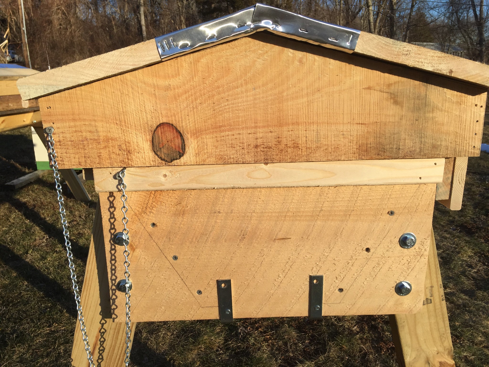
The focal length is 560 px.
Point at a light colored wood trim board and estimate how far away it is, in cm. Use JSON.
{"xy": [276, 175], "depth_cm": 84.6}
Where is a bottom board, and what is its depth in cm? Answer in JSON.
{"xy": [268, 249], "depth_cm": 87.8}
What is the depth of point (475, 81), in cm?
77.3
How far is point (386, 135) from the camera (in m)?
0.824
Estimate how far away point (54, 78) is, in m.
0.783
